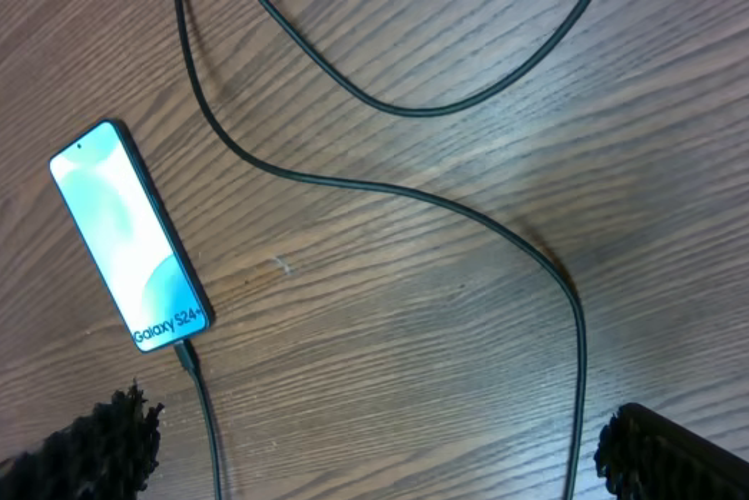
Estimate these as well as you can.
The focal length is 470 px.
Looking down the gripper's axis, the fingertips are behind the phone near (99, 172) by 10 inches.
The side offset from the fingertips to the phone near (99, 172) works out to 8 inches left.
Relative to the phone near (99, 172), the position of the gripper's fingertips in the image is lower.
